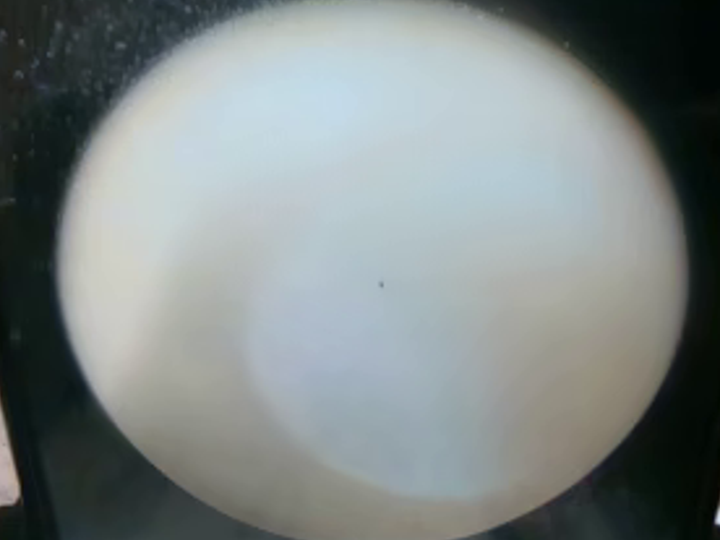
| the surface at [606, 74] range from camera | 6.7 centimetres |
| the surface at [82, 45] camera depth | 6.7 centimetres |
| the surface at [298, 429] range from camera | 8.0 centimetres |
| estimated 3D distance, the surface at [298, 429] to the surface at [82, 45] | 3.9 centimetres |
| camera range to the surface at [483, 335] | 7.5 centimetres |
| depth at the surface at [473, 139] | 6.8 centimetres |
